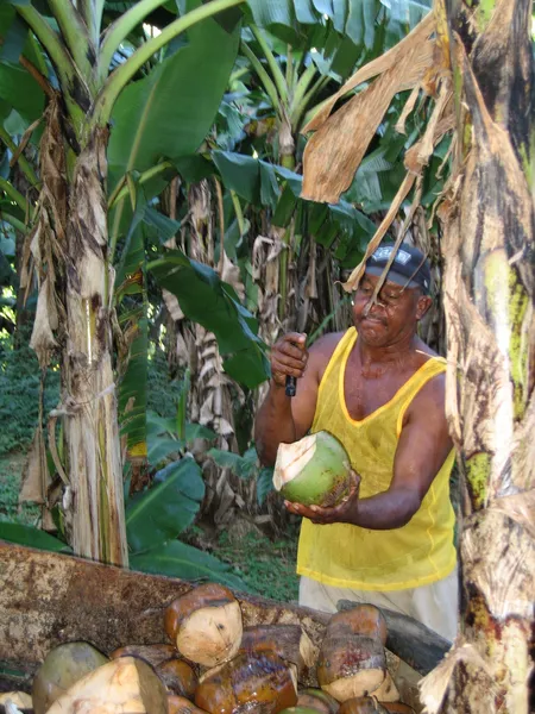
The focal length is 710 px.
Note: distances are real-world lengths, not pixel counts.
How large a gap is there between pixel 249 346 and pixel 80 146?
1.36m

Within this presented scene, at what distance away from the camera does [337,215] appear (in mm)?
4051

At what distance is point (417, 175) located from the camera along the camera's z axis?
3.94 ft

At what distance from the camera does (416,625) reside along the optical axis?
1631mm

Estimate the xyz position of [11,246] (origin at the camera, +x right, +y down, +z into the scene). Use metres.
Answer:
(-2.95, -1.27, 8.23)

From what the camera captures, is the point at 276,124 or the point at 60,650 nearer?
the point at 60,650

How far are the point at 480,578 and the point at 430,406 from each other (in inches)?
46.6

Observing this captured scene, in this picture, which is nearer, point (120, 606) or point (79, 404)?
point (120, 606)

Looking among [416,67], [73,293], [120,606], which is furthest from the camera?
[73,293]

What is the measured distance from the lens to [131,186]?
2.86 m

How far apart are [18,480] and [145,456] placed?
10.6 ft

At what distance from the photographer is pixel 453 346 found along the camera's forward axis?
1.04 meters

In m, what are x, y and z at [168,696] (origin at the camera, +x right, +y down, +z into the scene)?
(-0.19, 0.65, 1.36)

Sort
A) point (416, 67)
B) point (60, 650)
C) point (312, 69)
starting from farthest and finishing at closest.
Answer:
point (312, 69), point (60, 650), point (416, 67)

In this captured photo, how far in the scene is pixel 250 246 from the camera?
5.97 m

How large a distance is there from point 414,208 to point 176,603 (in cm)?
96

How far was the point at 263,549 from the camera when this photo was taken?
5.60m

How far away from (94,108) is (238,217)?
8.30 feet

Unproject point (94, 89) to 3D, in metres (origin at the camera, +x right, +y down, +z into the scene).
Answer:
(-0.66, -1.02, 2.74)

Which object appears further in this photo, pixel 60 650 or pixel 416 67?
pixel 60 650

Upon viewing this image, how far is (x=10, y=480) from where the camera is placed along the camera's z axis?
633 cm

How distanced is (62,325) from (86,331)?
131mm

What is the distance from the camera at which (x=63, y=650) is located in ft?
4.61
